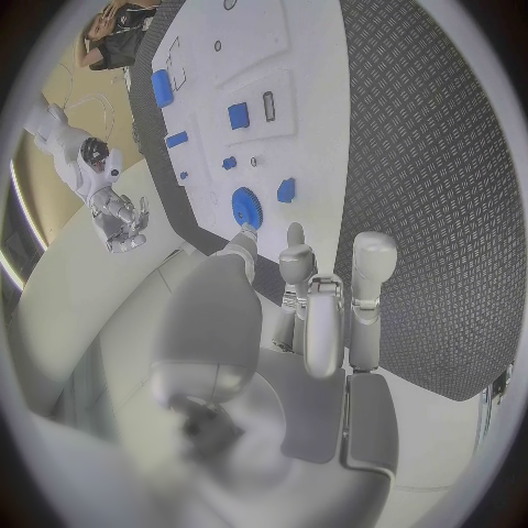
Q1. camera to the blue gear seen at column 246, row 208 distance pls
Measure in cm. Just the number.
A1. 20.8

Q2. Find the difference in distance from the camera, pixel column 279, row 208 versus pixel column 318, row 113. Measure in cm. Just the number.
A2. 9.3

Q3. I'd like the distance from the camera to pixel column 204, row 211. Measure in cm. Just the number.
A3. 34.3

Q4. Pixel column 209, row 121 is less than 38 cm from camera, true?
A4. Yes.

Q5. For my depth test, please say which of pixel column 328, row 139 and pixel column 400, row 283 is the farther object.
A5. pixel column 400, row 283

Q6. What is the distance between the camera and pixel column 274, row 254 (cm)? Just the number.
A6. 25.7

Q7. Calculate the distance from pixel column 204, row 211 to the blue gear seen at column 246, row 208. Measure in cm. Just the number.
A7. 18.8

